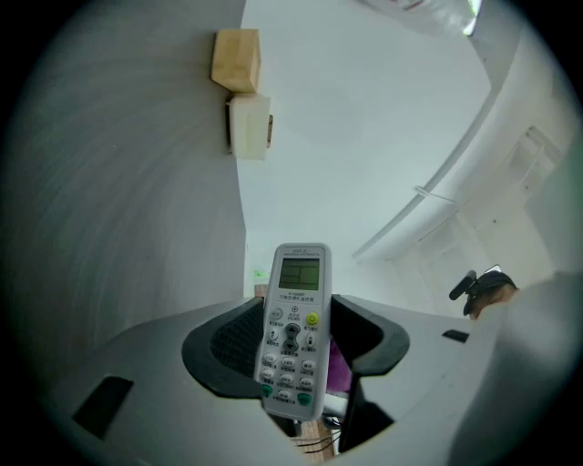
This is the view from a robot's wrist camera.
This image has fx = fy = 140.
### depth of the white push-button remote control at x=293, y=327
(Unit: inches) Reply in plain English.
Along the camera's viewing axis, the white push-button remote control at x=293, y=327 is 3.3 in out.

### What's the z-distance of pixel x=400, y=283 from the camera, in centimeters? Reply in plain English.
The camera sees pixel x=400, y=283 at a depth of 199.8 cm.

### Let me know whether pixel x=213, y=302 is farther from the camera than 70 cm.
No

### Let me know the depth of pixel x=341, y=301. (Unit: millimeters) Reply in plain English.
Relative to the camera, pixel x=341, y=301 sits at a depth of 80 mm.

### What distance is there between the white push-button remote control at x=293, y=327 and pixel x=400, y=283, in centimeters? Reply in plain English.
Measured in 3D, the distance from the white push-button remote control at x=293, y=327 to pixel x=400, y=283 is 282.9 cm.

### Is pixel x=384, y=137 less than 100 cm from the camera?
Yes

